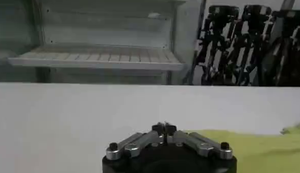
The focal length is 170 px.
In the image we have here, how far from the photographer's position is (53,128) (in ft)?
1.035

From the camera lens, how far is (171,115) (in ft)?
1.245

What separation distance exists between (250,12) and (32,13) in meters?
1.397

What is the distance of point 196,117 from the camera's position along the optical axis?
0.379 m

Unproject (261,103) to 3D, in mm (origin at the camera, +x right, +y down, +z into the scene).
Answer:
(314, 48, 462)

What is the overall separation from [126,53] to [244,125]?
2.823 ft

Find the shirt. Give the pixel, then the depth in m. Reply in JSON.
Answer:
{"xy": [275, 149], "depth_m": 0.295}

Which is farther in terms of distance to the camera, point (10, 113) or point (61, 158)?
point (10, 113)

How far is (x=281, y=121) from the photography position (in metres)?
0.389

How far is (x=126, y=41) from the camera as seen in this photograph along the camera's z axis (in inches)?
49.63

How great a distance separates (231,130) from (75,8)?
1.205 meters

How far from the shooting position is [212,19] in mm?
1094

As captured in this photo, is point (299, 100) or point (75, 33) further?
point (75, 33)

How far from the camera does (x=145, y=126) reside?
340 millimetres

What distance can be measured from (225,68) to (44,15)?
48.31 inches

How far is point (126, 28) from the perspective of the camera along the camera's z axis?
4.012 feet

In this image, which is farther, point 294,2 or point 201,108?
point 294,2

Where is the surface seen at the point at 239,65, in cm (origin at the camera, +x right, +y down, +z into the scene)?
(64.3, -14.8, 118.9)
